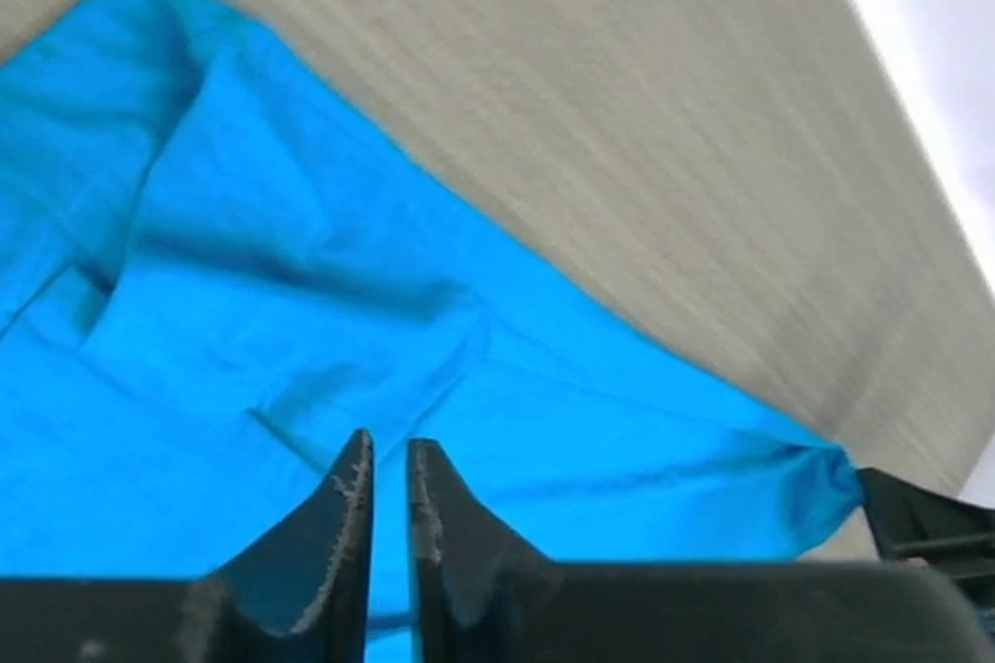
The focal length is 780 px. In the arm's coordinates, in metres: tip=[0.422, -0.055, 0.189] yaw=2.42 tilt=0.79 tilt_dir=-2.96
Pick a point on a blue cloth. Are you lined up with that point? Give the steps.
Blue cloth: pixel (173, 272)
Where the gripper would land if lowered straight down: (157, 297)
Error right in the picture ~ 0.007 m
Error up in the picture ~ 0.007 m
Picture right, in the arm's axes = (cos(yaw), sin(yaw)) = (cos(2.42), sin(2.42)) = (-0.751, 0.661)
Picture up, in the arm's axes = (-sin(yaw), cos(yaw)) = (-0.661, -0.751)
Move = error right * picture right + error up * picture up = 0.007 * (-0.751, 0.661) + 0.007 * (-0.661, -0.751) = (-0.010, -0.001) m
Goal = tip + move = (0.422, -0.055) + (-0.010, -0.001) = (0.412, -0.056) m
Distance to move = sqrt((-0.010)**2 + (-0.001)**2) = 0.010 m
Lined up (within 0.02 m)? 0.010 < 0.02, so yes
